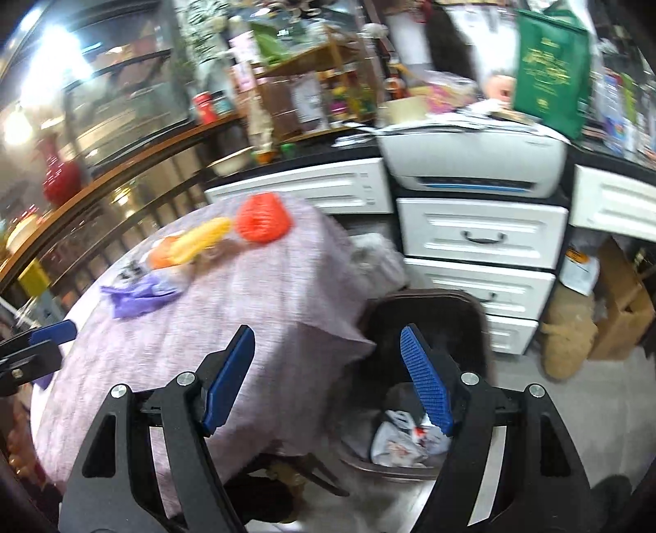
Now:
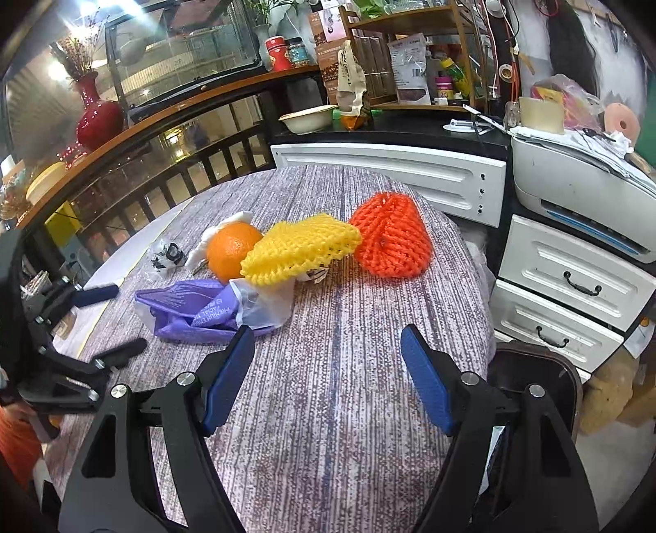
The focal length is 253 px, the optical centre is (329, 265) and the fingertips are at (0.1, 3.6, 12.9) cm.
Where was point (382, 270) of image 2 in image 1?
[253, 237]
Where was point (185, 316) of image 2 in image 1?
[128, 293]
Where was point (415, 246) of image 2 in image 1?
[274, 218]
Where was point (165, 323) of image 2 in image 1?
[119, 305]
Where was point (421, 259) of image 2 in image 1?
[279, 225]
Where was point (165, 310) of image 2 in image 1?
[118, 293]
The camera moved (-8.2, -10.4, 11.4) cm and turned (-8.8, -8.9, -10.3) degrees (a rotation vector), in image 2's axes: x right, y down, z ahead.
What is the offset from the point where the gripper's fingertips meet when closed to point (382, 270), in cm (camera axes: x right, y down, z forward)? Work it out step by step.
Match in image 1: (253, 237)
Lens distortion: small
Corrected for the turn = (253, 237) rotated by (8.8, 8.9, 10.3) degrees = (302, 189)
Shift in y = 189 - 270 = -81 px
Pixels from centre = 189 - 265 = -76 px
Depth = (focal length * move down - pixels from centre * move ahead) / shift = (253 * (-10.4) - (-76) * 11.4) / (-81) = (-2631.2 - (-866.4)) / (-81) = -1764.8 / (-81) = 21.8 cm
Right of the camera ~ 4.7 cm
Down from the camera ~ 0.4 cm
Offset = (right, down, depth) - fingertips = (4.7, 0.4, 21.8) - (0.1, 3.6, 12.9) = (4.6, -3.2, 8.9) cm
Would closing now pinch that exact spot? no
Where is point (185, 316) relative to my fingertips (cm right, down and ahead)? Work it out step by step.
Match in image 1: (128, 293)
Lens distortion: too large to triangulate
Depth ~ 19.8 cm
Right of the camera ~ -12.9 cm
Down from the camera ~ 4.6 cm
Offset = (right, down, depth) - fingertips = (-12.9, 4.6, 19.8) - (0.1, 3.6, 12.9) = (-13.0, 1.0, 6.9) cm
Would closing now pinch that exact spot? no
